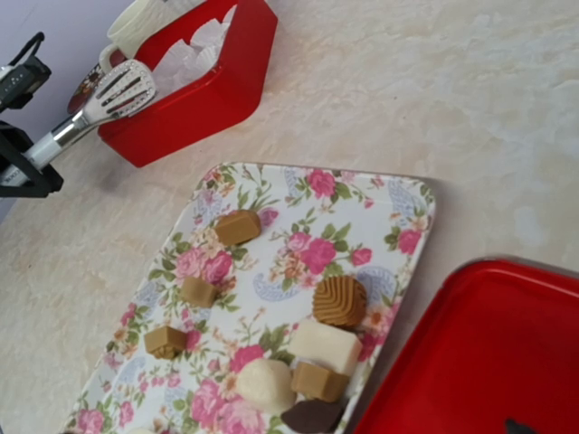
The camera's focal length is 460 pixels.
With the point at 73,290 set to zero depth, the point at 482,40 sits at -14.3 centimetres.
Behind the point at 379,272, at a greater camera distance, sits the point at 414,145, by 3.9 centimetres.
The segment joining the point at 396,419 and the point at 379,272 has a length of 8.2 centimetres.
